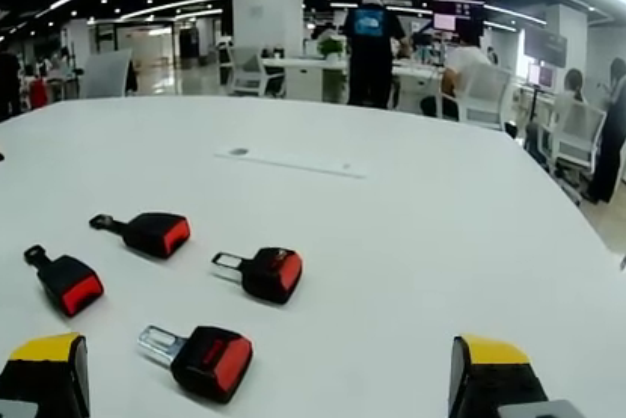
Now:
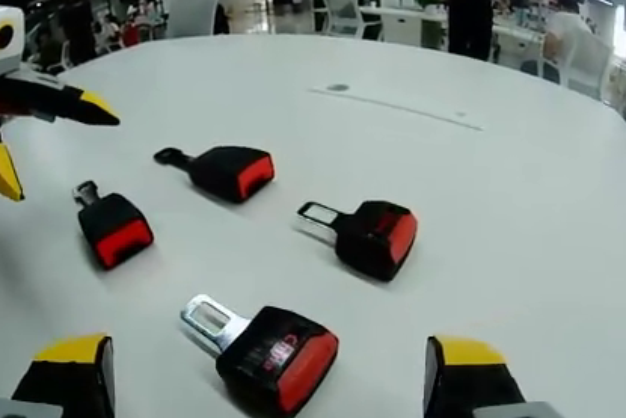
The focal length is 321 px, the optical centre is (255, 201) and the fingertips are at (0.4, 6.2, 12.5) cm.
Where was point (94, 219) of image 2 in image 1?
[52, 277]
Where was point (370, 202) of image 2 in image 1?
[264, 249]
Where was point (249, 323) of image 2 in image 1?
[188, 339]
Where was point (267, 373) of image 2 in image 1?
[206, 366]
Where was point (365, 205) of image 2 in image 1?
[261, 252]
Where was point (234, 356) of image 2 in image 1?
[181, 362]
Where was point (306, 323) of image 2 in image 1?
[228, 333]
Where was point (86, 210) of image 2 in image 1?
[43, 270]
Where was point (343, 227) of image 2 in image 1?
[246, 268]
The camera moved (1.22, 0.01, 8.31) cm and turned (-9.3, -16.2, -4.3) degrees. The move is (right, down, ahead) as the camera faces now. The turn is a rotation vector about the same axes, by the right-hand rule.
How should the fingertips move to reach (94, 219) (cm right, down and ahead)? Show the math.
Match in image 1: (52, 277)
Lens distortion: too large to triangulate
Estimated depth ≈ 24.6 cm
Right of the camera ≈ -13.6 cm
Down from the camera ≈ 1.5 cm
From the fingertips = (right, down, depth) - fingertips = (-13.6, 1.5, 24.6) - (0.4, 6.2, 12.5) = (-14.0, -4.7, 12.1) cm
Between the fingers? no
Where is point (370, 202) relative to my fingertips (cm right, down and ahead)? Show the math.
Match in image 1: (264, 249)
Lens distortion: too large to triangulate
Estimated depth ≈ 22.7 cm
Right of the camera ≈ 8.5 cm
Down from the camera ≈ 0.1 cm
From the fingertips = (right, down, depth) - fingertips = (8.5, 0.1, 22.7) - (0.4, 6.2, 12.5) = (8.1, -6.1, 10.2) cm
Between the fingers? no
